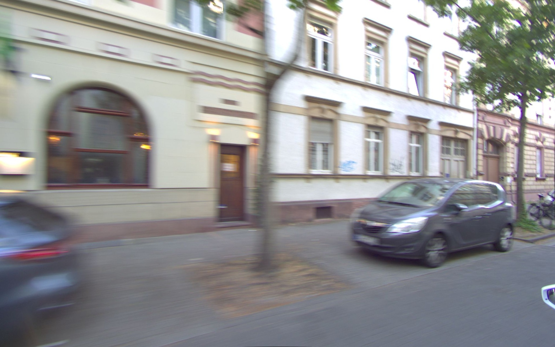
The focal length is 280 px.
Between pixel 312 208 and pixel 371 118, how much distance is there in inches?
171

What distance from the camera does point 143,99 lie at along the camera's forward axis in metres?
6.93

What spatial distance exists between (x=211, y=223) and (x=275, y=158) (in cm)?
272

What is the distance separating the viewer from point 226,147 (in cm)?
844

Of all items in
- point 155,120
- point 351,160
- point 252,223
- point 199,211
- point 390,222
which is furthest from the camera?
point 351,160

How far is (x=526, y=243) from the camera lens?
707cm

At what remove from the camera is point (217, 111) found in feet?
25.9

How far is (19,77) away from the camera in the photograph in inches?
225

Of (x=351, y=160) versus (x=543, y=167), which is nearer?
(x=351, y=160)

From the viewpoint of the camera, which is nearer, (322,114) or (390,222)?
(390,222)

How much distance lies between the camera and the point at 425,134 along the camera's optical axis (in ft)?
42.6

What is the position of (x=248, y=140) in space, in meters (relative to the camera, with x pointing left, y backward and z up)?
(0.91, -8.39, 0.99)

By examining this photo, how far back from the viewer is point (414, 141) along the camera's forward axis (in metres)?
13.2

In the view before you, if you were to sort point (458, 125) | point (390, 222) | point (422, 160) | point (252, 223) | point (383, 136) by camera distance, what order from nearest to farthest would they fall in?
point (390, 222) → point (252, 223) → point (383, 136) → point (422, 160) → point (458, 125)

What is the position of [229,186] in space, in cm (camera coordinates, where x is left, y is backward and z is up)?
(151, -850, -33)

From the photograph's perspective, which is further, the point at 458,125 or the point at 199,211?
the point at 458,125

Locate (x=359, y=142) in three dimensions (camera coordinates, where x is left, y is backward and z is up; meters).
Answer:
(-3.03, -10.76, 1.20)

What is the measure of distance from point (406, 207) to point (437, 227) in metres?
0.61

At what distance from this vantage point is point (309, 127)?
384 inches

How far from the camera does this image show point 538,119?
65.7 feet

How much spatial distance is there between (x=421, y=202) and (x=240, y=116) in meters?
5.24

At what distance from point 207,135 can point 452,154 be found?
42.1 feet

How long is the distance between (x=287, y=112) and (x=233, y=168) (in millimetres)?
2463
